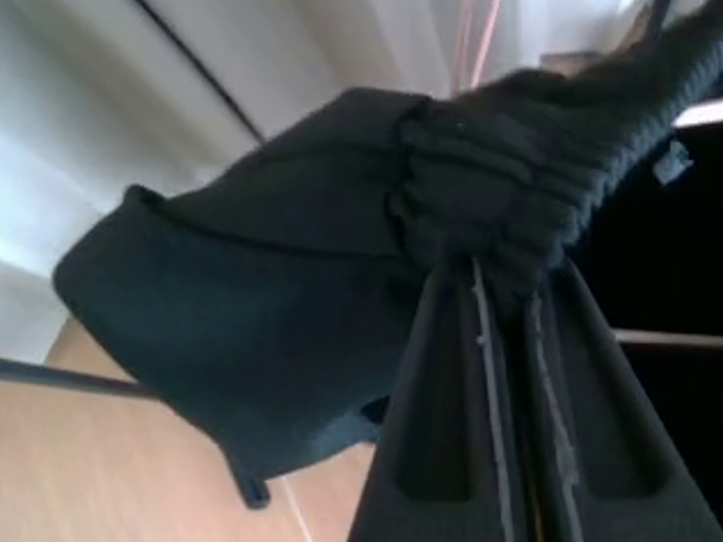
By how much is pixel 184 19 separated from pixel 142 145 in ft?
0.786

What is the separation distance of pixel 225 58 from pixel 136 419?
2.384 feet

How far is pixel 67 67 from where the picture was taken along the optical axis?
0.797m

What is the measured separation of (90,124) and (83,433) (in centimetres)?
66.9

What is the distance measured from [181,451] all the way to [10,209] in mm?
541

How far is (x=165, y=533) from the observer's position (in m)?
1.265

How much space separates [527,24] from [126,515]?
101.6 centimetres

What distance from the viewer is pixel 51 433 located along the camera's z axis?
4.451 feet

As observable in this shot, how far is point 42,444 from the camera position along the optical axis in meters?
1.354

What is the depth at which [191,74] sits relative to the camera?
85.3cm

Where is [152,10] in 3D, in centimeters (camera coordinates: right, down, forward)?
(-19.7, -24.9, 75.0)

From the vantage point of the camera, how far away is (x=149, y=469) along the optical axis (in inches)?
51.25

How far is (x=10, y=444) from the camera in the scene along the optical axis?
136.5cm

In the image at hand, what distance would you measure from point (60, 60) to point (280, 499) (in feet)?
2.515

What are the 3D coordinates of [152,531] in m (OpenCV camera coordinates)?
(-0.348, 0.439, 1.271)

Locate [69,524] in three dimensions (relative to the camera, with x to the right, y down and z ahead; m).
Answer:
(-0.491, 0.433, 1.300)

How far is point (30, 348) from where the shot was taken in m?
1.319

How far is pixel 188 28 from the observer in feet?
2.583
